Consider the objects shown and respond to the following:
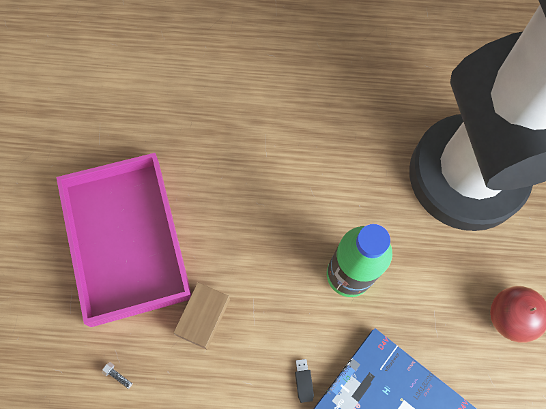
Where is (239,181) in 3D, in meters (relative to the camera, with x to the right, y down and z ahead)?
(-0.041, -0.028, 0.741)

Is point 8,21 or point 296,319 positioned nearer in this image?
point 296,319

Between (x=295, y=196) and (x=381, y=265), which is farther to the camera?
(x=295, y=196)

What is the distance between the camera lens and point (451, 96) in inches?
31.03

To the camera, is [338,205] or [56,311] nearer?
[56,311]

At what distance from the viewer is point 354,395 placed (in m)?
0.65

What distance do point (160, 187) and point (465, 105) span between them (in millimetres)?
348

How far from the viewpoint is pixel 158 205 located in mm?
725

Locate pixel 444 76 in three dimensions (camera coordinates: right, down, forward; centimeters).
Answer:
(22.7, -17.0, 79.8)

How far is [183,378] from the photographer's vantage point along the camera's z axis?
665mm

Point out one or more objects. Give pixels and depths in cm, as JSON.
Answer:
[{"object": "block", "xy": [202, 315], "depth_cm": 65.9}, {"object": "bolt", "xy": [115, 375], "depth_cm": 65.4}, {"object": "USB stick", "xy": [304, 382], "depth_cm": 65.9}, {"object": "tray", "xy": [122, 240], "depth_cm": 71.0}]

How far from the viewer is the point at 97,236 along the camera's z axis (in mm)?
710

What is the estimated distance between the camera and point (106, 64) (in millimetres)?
788

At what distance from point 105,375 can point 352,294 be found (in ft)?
0.94

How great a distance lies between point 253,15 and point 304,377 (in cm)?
47.8

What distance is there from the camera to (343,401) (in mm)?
647

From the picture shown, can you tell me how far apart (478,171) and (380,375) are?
245 mm

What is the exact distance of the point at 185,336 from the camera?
0.65 metres
